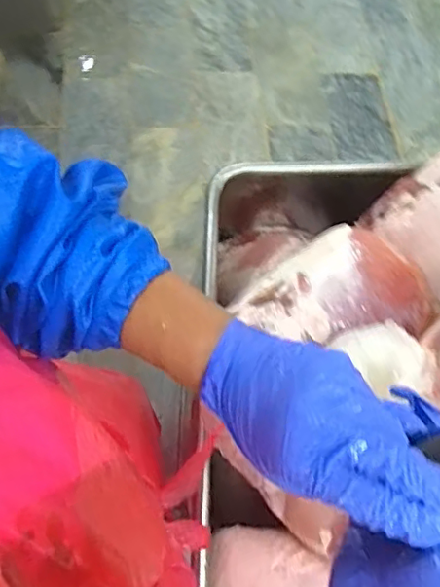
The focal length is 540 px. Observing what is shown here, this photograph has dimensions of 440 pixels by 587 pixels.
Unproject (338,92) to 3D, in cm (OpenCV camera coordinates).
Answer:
(36.7, -62.5, 163.0)

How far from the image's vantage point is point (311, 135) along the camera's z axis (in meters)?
1.565

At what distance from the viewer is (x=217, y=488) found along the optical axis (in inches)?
30.07

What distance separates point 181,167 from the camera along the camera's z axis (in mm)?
1541

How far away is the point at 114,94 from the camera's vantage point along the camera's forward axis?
1.515 meters

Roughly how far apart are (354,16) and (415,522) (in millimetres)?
1849

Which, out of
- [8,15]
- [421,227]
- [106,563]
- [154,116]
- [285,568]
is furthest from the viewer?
[154,116]

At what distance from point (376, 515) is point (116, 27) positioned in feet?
5.600

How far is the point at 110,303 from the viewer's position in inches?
13.28

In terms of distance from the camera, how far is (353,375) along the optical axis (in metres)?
0.309

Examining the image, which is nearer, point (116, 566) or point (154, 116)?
point (116, 566)

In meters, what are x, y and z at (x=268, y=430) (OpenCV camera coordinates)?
(0.024, 0.068, 0.305)

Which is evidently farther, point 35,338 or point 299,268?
point 299,268

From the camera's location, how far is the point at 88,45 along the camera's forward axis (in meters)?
1.593

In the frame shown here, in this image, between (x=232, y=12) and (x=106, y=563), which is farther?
(x=232, y=12)

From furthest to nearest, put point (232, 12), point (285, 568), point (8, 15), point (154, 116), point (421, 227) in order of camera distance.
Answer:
point (232, 12)
point (154, 116)
point (8, 15)
point (421, 227)
point (285, 568)

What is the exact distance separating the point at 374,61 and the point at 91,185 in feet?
5.300

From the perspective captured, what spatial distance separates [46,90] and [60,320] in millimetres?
1426

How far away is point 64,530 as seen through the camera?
10.04 inches

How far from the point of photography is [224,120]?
5.307 ft

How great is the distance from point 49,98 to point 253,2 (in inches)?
32.16

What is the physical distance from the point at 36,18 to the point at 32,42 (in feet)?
1.085

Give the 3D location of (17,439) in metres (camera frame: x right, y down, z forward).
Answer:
(-0.083, 0.057, 0.231)
